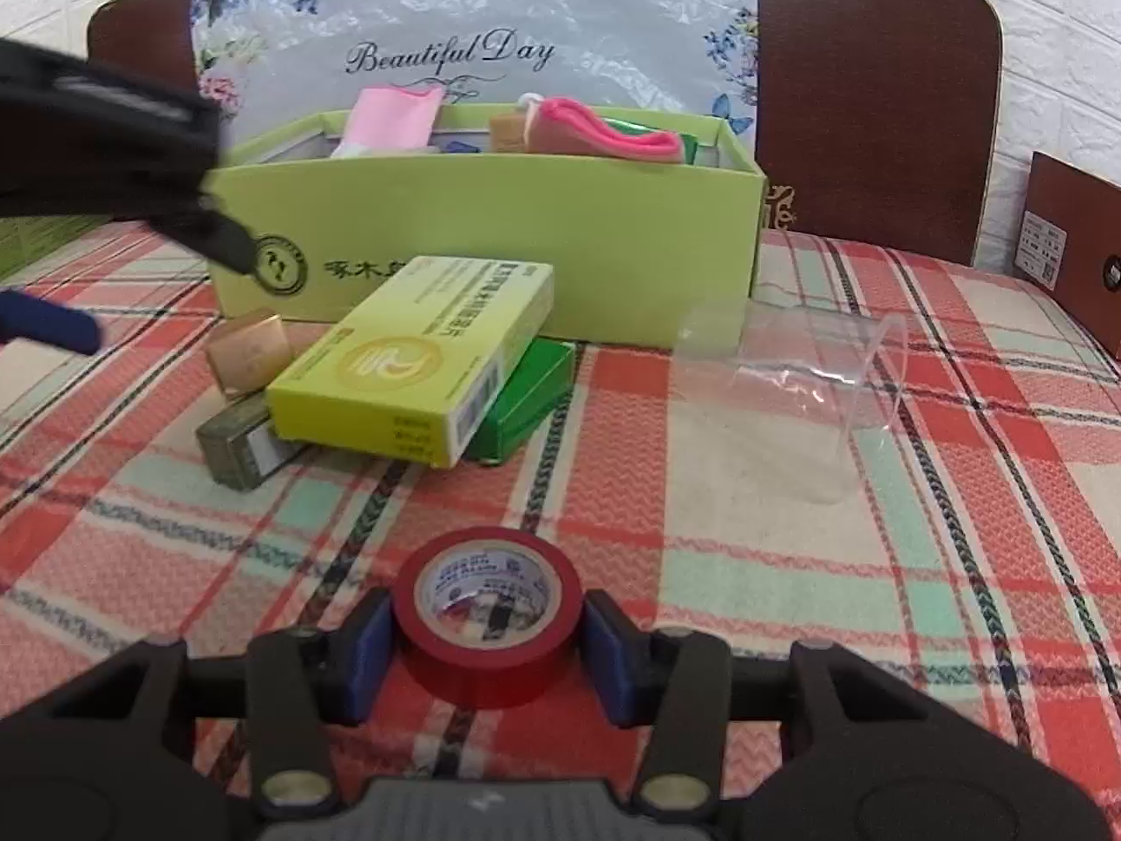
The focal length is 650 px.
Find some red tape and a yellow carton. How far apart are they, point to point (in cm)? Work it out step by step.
Red tape: at (500, 669), depth ≈ 12.0 cm
Yellow carton: at (408, 375), depth ≈ 20.5 cm
Difference across the image ≈ 7.2 cm
Depth difference = 20.5 − 12.0 = 8.5 cm
Distance = √(difference across the image² + depth difference²) = √(7.2² + 8.5²) = 11.1 cm
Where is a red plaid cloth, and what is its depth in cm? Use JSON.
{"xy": [47, 520], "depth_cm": 21.1}
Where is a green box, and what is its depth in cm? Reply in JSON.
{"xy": [639, 242], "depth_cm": 26.6}
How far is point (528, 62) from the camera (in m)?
0.440
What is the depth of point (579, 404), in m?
0.262
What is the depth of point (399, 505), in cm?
21.4
